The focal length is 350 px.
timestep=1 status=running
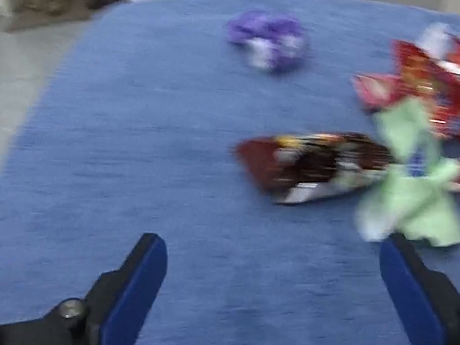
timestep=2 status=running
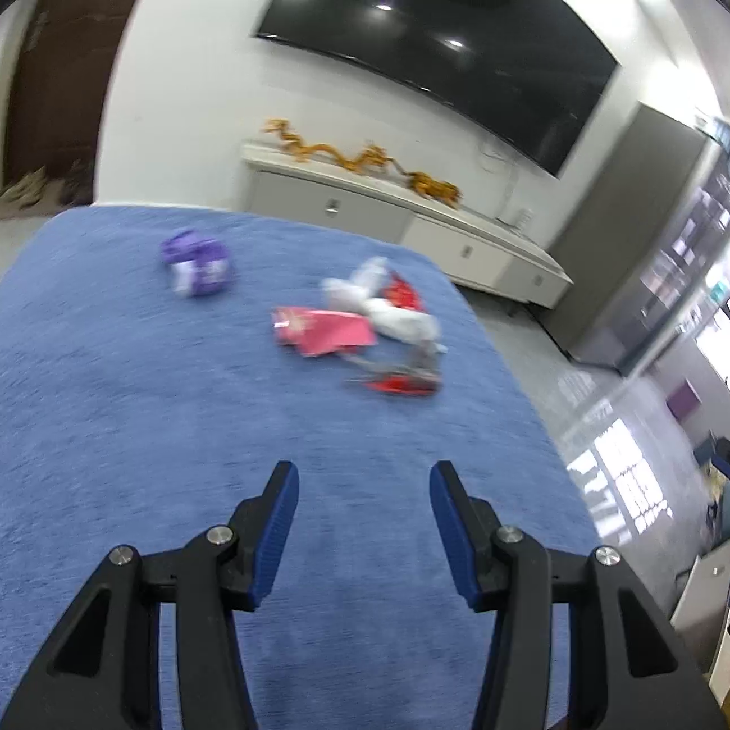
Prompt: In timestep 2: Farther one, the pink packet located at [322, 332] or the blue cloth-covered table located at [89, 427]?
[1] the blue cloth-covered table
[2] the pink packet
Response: [2] the pink packet

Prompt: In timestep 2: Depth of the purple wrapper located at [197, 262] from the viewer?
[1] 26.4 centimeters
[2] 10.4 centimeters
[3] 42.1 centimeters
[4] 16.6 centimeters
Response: [1] 26.4 centimeters

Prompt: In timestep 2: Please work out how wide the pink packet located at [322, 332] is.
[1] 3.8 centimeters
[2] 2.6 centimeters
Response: [1] 3.8 centimeters

